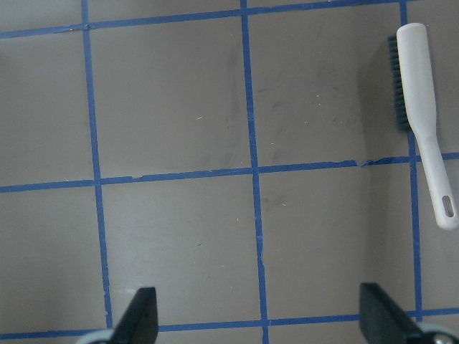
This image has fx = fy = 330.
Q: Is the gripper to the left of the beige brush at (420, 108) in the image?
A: yes
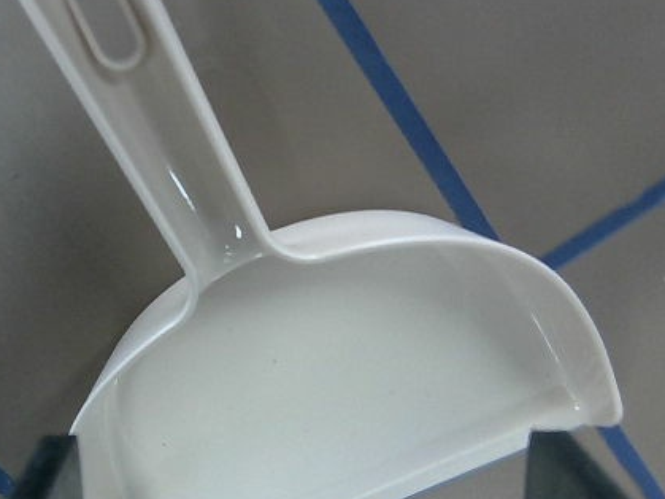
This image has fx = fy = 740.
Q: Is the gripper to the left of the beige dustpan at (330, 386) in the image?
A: yes
